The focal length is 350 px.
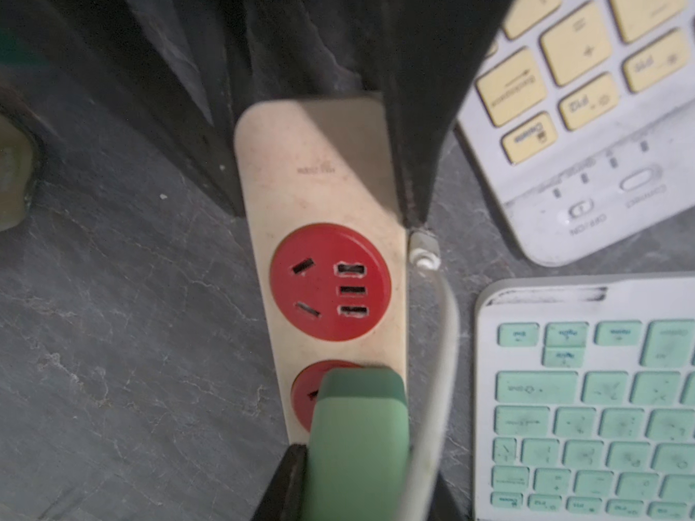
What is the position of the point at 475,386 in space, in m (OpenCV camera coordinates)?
(0.052, 0.048, 0.140)

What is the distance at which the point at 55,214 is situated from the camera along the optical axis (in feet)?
0.492

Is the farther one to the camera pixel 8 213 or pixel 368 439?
pixel 8 213

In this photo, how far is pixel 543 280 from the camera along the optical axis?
11.8cm

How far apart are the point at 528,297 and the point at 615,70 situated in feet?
0.218

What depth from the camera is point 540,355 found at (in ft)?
0.421

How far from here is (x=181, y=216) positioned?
13.9cm

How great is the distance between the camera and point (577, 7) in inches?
3.39

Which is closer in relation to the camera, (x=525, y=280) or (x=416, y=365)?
(x=525, y=280)

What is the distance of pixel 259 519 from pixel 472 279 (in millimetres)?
94

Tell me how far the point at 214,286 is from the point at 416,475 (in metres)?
0.107

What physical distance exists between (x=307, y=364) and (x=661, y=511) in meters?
0.169

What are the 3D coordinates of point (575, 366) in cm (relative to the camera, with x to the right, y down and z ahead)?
(8.5, 3.7, 12.6)

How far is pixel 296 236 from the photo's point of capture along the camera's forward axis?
3.80 inches

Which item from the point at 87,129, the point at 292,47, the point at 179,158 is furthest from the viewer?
the point at 87,129

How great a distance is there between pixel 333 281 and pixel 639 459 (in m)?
0.147

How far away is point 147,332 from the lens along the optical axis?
6.60 inches

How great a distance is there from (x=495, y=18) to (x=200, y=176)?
2.85 inches

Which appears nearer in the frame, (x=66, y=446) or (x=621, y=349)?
(x=621, y=349)

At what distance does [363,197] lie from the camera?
9.1cm

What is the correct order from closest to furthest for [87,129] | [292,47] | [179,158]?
[179,158]
[292,47]
[87,129]

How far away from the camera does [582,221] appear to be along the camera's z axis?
0.105 m

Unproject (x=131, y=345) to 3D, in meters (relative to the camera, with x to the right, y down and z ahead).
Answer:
(-0.104, 0.038, 0.173)
